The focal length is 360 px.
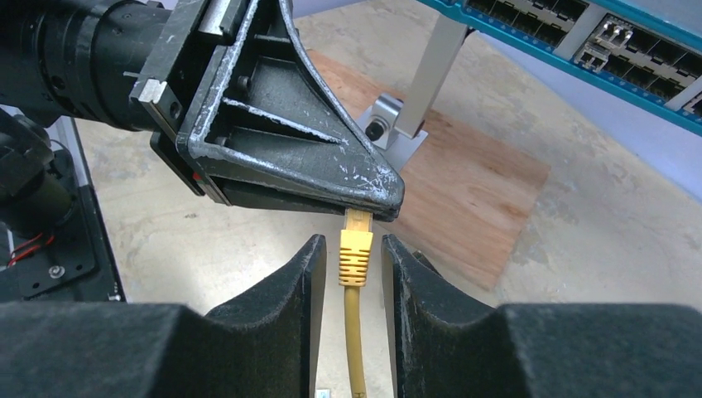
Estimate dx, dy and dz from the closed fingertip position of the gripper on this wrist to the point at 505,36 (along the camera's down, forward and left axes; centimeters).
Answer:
(-12.5, 6.2, -8.9)

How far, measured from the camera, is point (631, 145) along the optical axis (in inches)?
22.07

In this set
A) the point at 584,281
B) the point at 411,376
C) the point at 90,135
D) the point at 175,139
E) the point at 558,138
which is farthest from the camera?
the point at 558,138

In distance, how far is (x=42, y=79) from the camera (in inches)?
5.96

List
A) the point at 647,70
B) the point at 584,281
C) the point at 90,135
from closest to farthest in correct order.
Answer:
the point at 647,70, the point at 584,281, the point at 90,135

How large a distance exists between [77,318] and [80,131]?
1.982 feet

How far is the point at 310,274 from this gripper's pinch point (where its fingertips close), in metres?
0.04

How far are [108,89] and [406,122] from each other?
1.122 ft

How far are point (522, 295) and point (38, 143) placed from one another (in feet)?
1.72

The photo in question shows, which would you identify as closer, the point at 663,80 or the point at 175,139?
the point at 175,139

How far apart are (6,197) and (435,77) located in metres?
0.44

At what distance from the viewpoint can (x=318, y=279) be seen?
4.49 inches

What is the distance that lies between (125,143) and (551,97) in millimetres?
674

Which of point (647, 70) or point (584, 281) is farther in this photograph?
point (584, 281)

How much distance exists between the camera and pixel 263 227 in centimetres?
43.6

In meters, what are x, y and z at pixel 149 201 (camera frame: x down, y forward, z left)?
(-0.003, 0.446, 0.260)

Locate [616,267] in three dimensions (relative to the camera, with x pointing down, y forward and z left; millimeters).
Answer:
(78, 437, -318)

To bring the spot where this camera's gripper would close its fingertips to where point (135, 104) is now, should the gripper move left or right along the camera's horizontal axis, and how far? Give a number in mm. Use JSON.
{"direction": "left", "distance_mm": 73}

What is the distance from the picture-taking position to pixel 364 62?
24.85 inches

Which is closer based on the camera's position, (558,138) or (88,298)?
(88,298)

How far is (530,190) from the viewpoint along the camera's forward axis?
0.48 m

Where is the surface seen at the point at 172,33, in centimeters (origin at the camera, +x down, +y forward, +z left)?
(-6.3, 13.2, 6.9)

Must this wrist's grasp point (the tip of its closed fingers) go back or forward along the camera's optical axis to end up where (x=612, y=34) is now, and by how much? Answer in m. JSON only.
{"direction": "forward", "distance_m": 0.034}

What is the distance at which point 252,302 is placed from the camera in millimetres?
83

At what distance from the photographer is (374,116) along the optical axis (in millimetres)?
465

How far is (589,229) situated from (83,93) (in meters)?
0.53

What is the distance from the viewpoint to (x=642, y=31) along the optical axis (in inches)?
7.11
